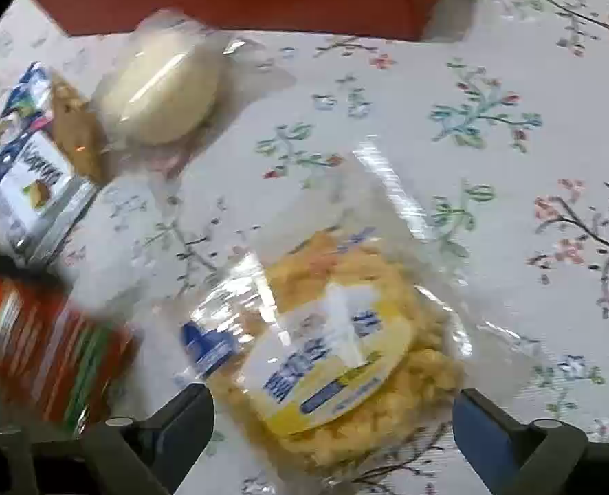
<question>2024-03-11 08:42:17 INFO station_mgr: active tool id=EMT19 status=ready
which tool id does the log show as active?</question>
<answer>The active tool id is EMT19.</answer>
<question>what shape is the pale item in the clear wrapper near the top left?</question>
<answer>It's round.</answer>
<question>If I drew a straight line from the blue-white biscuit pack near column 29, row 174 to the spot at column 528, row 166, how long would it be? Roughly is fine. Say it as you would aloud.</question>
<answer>Eleven inches.</answer>
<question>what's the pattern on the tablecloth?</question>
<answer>It has small branches with leaves and flowers printed on a pale background.</answer>
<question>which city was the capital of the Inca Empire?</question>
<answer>Cusco was the capital of the Inca Empire.</answer>
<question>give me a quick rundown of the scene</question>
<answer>Several packaged items that look like snacks are spread on a patterned cloth, with a clear bag of yellowish chunky food in front. More packs sit along the left side, and part of a reddish-brown object shows at the top edge. Two dark gripper fingers come in from the bottom corners.</answer>
